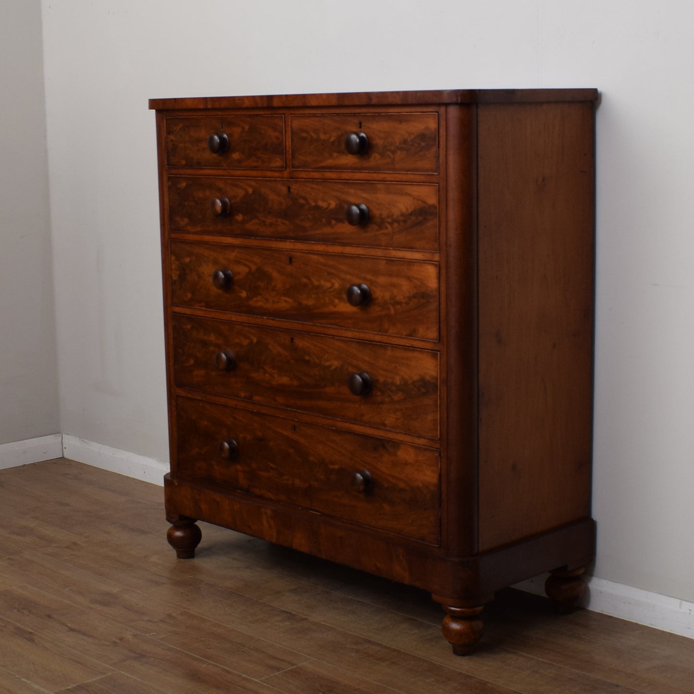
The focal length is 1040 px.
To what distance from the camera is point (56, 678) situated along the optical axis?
205 cm

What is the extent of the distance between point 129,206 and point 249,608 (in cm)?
156

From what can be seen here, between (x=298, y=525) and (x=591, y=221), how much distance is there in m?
0.94

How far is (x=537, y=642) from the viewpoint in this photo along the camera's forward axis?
7.21 ft

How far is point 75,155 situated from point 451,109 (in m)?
2.03

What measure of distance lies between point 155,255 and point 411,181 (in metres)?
1.53

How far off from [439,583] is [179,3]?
198 centimetres

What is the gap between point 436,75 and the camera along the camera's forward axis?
255cm

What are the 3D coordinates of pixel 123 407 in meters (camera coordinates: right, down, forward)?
(-0.77, 0.21, 3.59)

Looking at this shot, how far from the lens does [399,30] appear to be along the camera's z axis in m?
2.61

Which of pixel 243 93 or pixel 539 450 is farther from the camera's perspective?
pixel 243 93

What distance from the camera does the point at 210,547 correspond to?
9.22 ft

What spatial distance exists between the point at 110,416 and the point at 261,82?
1.33 m

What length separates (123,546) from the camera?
111 inches

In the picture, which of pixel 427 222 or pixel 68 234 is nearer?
pixel 427 222

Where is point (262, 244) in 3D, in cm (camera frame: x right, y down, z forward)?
(-19, -23, 235)

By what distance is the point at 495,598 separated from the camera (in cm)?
246

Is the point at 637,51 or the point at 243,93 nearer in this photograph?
the point at 637,51

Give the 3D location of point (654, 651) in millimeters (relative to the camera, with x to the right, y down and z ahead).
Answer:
(638, 632, 2148)

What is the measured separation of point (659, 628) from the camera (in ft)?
7.43

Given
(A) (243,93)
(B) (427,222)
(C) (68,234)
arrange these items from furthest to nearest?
(C) (68,234) > (A) (243,93) > (B) (427,222)

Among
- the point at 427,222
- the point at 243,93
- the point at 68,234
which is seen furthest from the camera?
the point at 68,234

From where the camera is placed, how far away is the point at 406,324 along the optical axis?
6.81 feet
